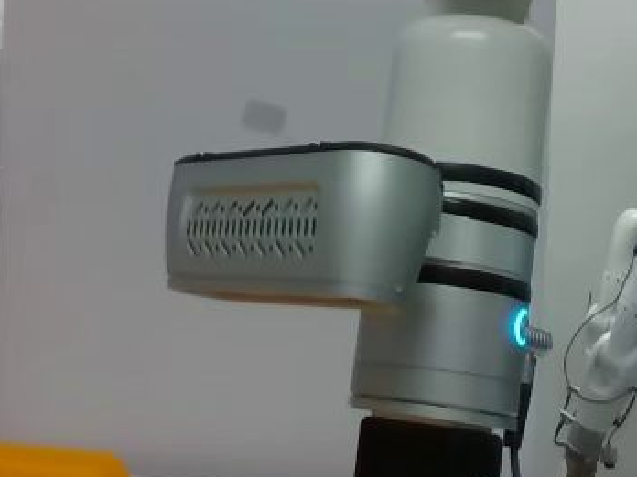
Need depth of point (619,413) from the camera. I need it in meters. Roughly is fine.
2.0 meters
Next: point (593,333) or point (606,61), which is closer to the camera?
Point (593,333)
Which is nearest the camera out of point (634,364) and point (575,147)?
Point (634,364)
